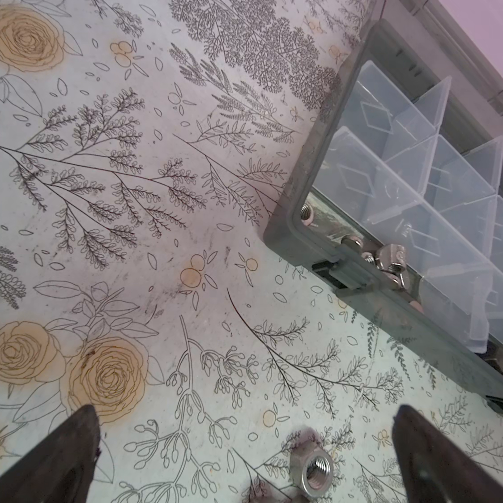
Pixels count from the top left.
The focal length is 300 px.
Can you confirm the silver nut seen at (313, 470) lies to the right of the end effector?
yes

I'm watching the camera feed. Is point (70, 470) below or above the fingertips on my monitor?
Point (70, 470) appears below the fingertips in the 2D image.

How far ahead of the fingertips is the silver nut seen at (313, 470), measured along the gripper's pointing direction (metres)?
That'd be 0.046 metres.

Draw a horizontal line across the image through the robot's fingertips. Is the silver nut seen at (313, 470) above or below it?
In the image, the silver nut seen at (313, 470) is below the robot's fingertips.

